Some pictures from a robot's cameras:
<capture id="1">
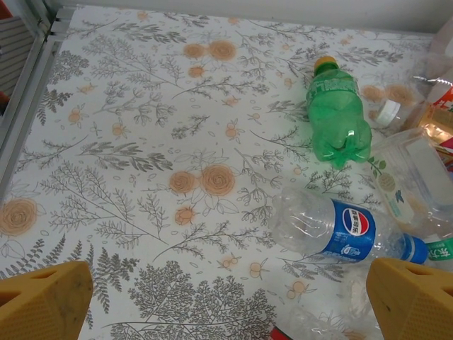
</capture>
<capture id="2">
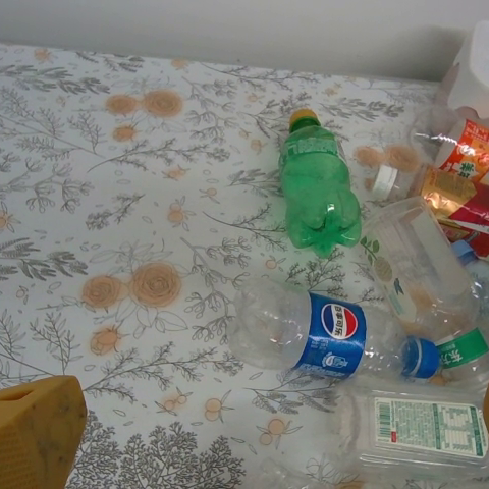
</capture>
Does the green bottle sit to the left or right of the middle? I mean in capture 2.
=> right
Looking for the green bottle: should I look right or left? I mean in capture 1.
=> right
